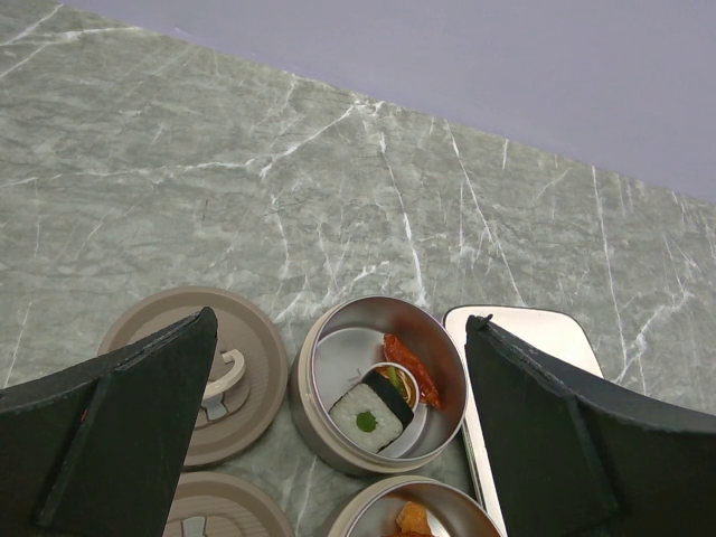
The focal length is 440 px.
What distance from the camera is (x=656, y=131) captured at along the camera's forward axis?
57.9cm

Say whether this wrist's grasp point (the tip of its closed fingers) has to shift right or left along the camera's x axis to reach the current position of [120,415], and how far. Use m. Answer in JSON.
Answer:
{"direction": "left", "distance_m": 0.044}

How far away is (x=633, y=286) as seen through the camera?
0.508 meters

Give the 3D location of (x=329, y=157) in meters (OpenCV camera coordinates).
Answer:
(-0.027, -0.113, 0.435)

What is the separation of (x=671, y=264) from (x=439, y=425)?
45.4 centimetres

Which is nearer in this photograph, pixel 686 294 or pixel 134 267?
pixel 134 267

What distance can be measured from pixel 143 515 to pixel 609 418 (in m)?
0.102

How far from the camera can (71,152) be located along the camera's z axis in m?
0.337

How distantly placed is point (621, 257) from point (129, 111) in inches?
21.90

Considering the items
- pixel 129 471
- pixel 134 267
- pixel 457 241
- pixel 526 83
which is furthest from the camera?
pixel 526 83

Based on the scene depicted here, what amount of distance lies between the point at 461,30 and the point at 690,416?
0.487 m

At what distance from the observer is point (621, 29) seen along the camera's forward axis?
0.463m

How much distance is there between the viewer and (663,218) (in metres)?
0.614

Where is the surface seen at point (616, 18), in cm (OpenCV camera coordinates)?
(27.3, -26.5, 45.3)

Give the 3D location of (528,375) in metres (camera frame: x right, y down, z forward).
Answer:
(0.037, 0.023, 0.094)

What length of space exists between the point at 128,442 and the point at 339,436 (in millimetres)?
172

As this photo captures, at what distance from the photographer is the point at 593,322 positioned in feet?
1.485

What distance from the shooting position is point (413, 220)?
43.2cm

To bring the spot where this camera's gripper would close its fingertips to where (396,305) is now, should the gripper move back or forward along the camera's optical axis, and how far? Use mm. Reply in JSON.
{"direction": "forward", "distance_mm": 164}

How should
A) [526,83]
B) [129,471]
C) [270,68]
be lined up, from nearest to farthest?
[129,471] → [270,68] → [526,83]

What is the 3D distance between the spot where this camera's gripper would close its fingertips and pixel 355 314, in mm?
169

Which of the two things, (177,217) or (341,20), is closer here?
(177,217)

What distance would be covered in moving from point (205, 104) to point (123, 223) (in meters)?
0.154

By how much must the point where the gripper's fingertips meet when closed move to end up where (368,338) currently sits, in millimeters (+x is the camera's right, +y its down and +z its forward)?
(15, 34, 186)

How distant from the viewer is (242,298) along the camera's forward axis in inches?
12.16

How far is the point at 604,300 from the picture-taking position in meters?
0.477

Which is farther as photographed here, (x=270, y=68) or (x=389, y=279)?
(x=270, y=68)
